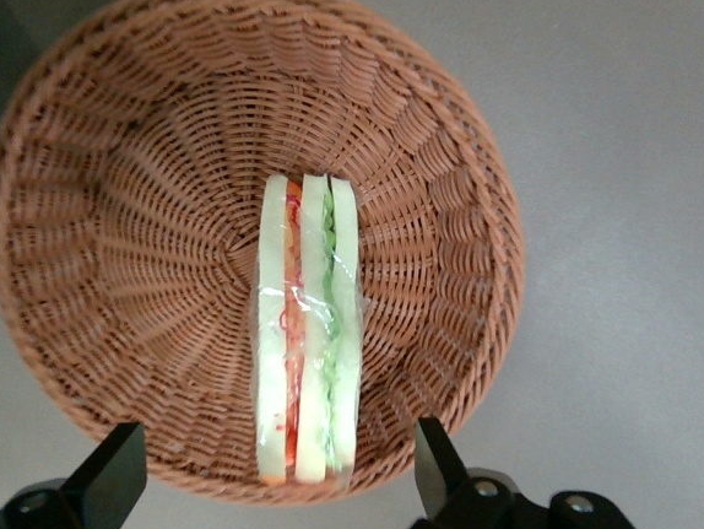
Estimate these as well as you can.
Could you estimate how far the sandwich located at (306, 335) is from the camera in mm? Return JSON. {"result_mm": 217}
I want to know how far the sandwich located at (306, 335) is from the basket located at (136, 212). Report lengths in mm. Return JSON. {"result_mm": 149}
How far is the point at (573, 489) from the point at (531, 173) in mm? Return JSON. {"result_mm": 236}
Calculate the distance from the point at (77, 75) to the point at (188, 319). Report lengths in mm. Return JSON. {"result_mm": 152}
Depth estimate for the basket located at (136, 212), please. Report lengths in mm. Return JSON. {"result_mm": 292}
